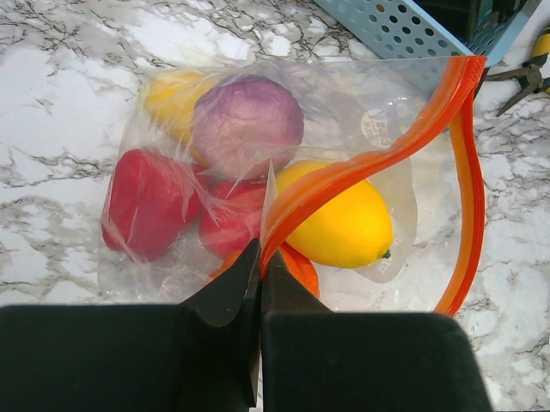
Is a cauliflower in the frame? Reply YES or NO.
NO.
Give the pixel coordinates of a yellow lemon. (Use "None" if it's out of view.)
(x=340, y=225)
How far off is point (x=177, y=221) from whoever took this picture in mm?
It's 251 mm away.
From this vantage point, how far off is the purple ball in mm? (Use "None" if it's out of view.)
It's about 229 mm away.
